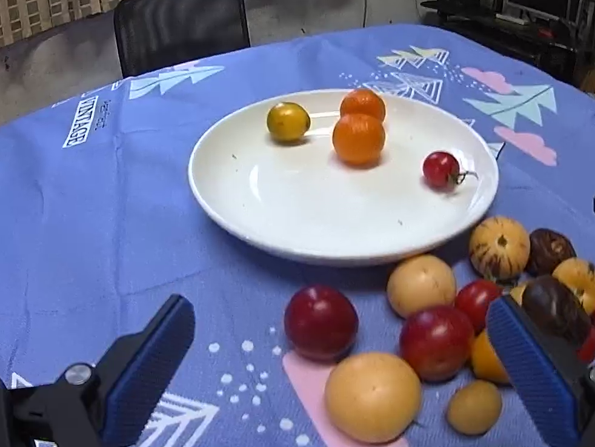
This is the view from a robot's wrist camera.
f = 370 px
Input: Would the small yellow-orange round fruit @ (371, 390) lead if the small yellow-orange round fruit @ (371, 390) and the orange tomato @ (357, 136) got reeled in toward the camera together?
Output: yes
Input: In a camera frame with z pointing forward, is the z-offset from the small yellow-orange round fruit @ (371, 390) to the orange tomato @ (357, 136) positive or negative?
Output: positive
